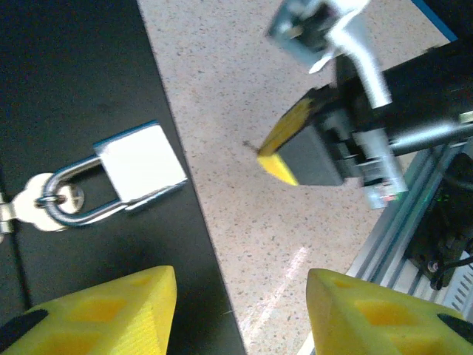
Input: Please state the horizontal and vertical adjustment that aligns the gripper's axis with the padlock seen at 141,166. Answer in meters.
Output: 0.038 to the left, then 0.026 up
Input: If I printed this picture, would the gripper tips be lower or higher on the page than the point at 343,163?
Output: lower
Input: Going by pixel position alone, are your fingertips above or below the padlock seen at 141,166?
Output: below
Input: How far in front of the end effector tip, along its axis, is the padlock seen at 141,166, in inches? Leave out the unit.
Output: 1.3
